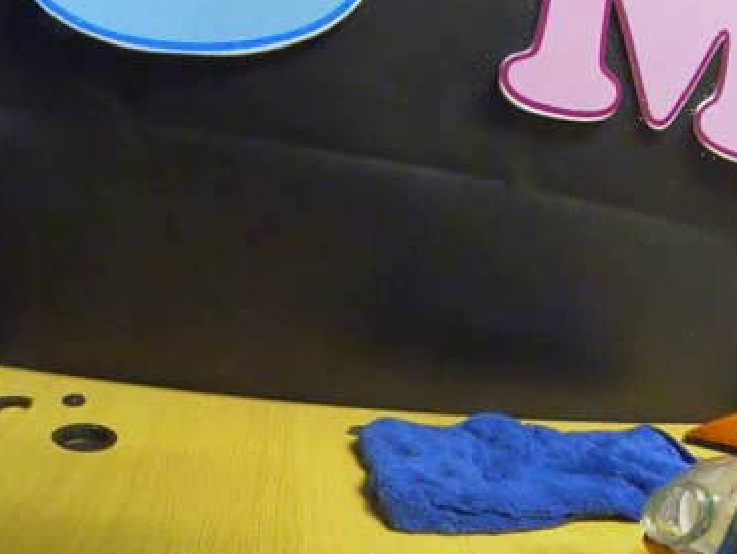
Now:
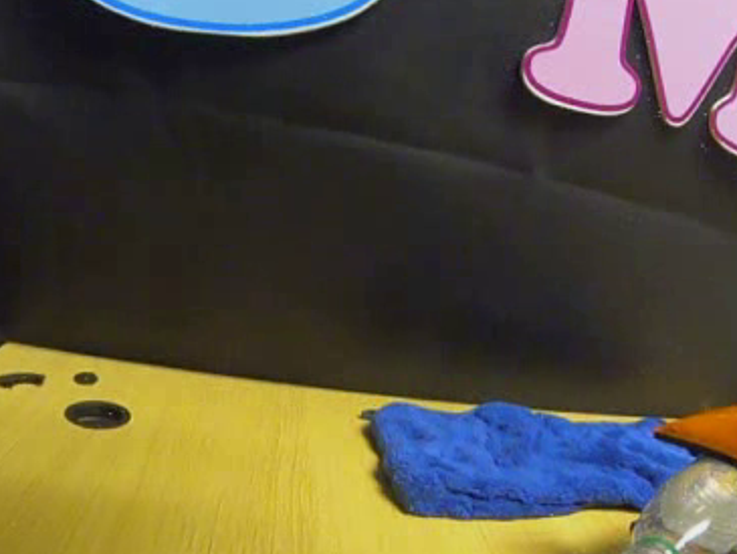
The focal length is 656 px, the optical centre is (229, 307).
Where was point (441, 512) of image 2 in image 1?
[427, 528]
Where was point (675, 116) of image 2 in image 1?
[658, 119]
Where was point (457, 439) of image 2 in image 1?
[444, 453]
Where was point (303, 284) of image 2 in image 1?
[287, 300]
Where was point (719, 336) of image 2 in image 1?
[709, 339]
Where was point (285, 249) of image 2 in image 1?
[267, 266]
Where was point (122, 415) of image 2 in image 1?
[109, 436]
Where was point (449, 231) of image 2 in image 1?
[430, 243]
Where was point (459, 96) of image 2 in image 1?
[436, 107]
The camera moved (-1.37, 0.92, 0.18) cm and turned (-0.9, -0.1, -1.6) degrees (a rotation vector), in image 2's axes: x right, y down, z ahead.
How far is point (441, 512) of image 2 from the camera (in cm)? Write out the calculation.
Match in image 1: (427, 528)
Lens distortion: too large to triangulate
Depth by eye ≈ 43.8 cm
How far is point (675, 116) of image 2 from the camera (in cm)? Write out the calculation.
Match in image 1: (658, 119)
Lens distortion: too large to triangulate
Depth by eye ≈ 47.7 cm
